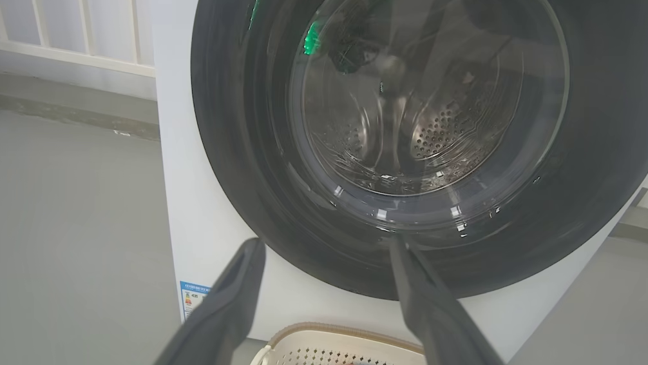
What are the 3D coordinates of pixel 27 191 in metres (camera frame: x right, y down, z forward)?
(-0.775, 0.024, 0.828)

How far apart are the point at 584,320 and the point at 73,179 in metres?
1.40

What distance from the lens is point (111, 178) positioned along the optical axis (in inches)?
37.10

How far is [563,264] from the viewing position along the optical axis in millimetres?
407

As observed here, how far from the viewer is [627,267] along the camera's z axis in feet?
3.12

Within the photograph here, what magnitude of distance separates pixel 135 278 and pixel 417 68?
65.3 cm

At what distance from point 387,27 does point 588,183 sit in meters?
0.26

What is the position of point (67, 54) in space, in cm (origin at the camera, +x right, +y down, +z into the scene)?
(-87.6, -43.7, 108.5)

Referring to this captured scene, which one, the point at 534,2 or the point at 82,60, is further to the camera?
the point at 82,60

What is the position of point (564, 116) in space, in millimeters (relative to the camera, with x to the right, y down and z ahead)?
(239, -66, 303)

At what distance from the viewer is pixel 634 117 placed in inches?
10.75

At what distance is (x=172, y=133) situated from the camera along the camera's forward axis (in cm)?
37.1

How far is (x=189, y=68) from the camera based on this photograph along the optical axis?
334 millimetres

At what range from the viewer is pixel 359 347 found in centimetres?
46.4

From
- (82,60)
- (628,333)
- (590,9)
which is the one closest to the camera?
(590,9)

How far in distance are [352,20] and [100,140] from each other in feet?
3.77

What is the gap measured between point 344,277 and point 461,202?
177 millimetres

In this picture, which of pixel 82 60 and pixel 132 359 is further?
pixel 82 60

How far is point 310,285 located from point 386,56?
0.33m

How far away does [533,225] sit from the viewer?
347 mm

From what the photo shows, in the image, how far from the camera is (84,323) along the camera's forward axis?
54.7 cm

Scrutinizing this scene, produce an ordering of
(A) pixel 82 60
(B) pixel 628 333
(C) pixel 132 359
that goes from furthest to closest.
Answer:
(A) pixel 82 60 > (B) pixel 628 333 > (C) pixel 132 359

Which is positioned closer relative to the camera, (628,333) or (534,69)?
(534,69)
